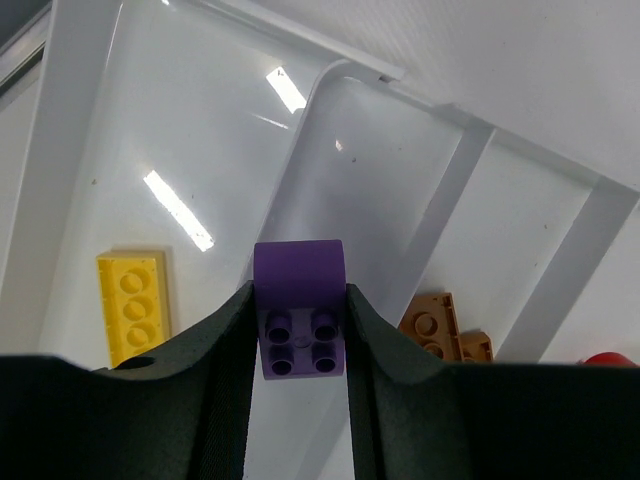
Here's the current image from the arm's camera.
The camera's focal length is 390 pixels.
Prompt: If motion from the brown brick located at (445, 324)'s position to the purple brick located at (298, 313)'s position continued one more equal step, would it end up to the left or right of the purple brick located at (298, 313)?
A. right
B. left
Response: B.

Prompt: Suppose a robot must pull the brown brick located at (445, 324), not push it, so it lines up with the image centre. Which side of the brown brick located at (445, 324) should the gripper hold, right or left?
A. right
B. left
Response: B.

Prompt: To make the yellow flat brick located at (133, 305) as far from the camera as the purple brick located at (298, 313), which way would the yellow flat brick located at (133, 305) need to move, toward the camera or away from the camera?
A. toward the camera
B. away from the camera
Response: A.

Prompt: Suppose a robot must pull the yellow flat brick located at (133, 305), not push it, so it ends up further off-centre in the image. Which side of the yellow flat brick located at (133, 305) should the gripper hold, left or right?
A. left
B. right
Response: A.

